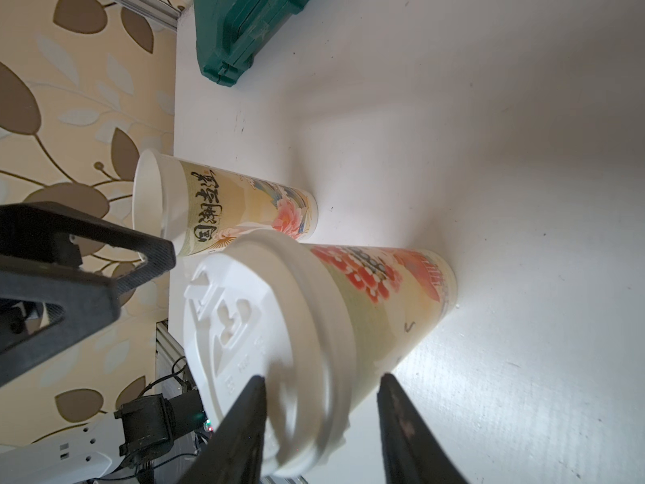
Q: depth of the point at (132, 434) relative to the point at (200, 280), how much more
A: 0.320 m
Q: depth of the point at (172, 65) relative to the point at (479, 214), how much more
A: 0.479 m
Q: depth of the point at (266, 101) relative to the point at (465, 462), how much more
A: 0.169 m
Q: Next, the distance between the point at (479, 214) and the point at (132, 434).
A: 0.573 m
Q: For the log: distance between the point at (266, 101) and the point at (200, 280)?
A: 0.343 m
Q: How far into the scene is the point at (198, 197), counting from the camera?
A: 0.211 m
